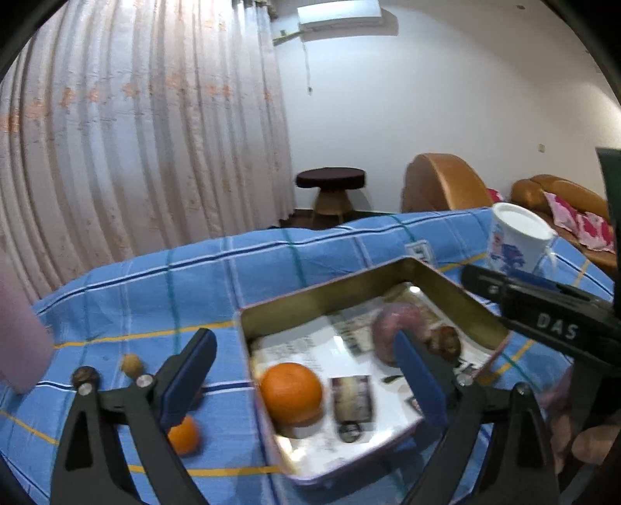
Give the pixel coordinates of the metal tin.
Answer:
(458,289)

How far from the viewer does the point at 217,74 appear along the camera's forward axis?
113.7cm

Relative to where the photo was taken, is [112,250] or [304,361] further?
[112,250]

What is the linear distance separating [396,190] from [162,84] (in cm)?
224.0

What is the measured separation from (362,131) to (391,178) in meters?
0.56

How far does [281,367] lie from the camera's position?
0.16m

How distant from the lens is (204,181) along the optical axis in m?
1.25

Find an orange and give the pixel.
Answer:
(291, 392)

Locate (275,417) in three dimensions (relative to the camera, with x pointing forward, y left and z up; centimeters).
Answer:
(13.7, 1.9, -10.4)

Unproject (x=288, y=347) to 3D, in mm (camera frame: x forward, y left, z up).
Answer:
(216, 14, -78)

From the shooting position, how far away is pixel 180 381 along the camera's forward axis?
71mm

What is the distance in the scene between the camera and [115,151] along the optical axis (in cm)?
73.0

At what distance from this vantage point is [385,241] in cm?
28.4

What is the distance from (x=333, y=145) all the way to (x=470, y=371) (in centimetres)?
241.5

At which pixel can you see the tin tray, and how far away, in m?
[321, 301], 0.233 m

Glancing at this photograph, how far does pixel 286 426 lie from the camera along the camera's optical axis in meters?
0.15

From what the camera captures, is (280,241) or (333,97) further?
(333,97)

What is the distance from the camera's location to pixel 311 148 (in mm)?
2239

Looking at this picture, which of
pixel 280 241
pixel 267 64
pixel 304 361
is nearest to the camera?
pixel 304 361

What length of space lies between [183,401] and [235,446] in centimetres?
10.4
